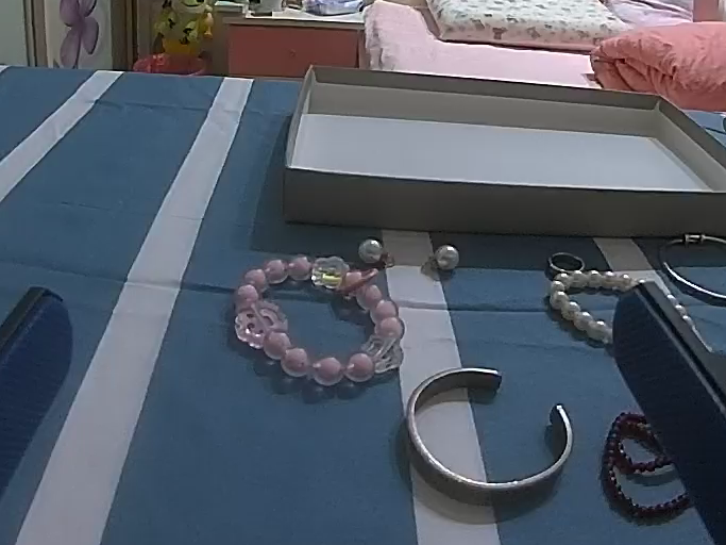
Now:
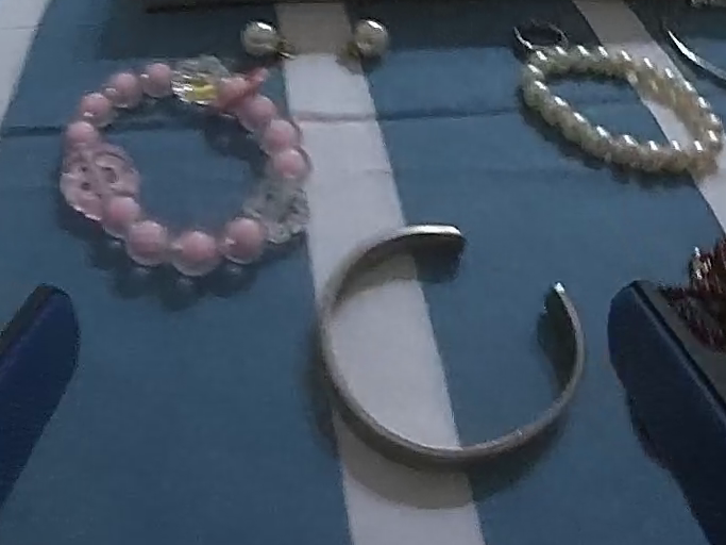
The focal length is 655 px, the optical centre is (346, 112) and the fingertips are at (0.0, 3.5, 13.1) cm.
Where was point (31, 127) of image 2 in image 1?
[205, 285]
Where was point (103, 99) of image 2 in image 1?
[262, 274]
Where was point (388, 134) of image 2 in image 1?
[454, 318]
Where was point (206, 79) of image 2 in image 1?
[334, 271]
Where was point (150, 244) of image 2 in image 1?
[298, 362]
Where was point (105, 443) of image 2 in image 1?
[262, 471]
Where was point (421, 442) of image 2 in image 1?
[465, 479]
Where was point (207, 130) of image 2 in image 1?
[333, 304]
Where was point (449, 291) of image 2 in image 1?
[488, 408]
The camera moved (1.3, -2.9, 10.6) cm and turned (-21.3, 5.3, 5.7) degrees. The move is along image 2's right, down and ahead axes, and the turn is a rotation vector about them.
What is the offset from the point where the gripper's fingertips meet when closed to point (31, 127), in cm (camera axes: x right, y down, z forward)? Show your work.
Match in image 1: (205, 285)
Lens distortion: too large to triangulate
Depth by eye ≈ 20.9 cm
Right of the camera ≈ -11.0 cm
Down from the camera ≈ 0.5 cm
Offset = (right, down, depth) - fingertips = (-11.0, 0.5, 20.9) - (0.0, 3.5, 13.1) = (-11.0, -3.0, 7.8) cm
If I closed now, would that point be between the fingertips? no
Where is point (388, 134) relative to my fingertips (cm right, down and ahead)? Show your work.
Match in image 1: (454, 318)
Lens distortion: too large to triangulate
Depth by eye ≈ 21.3 cm
Right of the camera = (x - centre x) * depth / focal length = (388 - 346) * 21.3 / 655 = 1.4 cm
Down from the camera = (y - centre y) * depth / focal length = (134 - 112) * 21.3 / 655 = 0.7 cm
Offset = (right, down, depth) - fingertips = (1.4, 0.7, 21.3) - (0.0, 3.5, 13.1) = (1.4, -2.8, 8.2) cm
If I closed now, would that point be between the fingertips? no
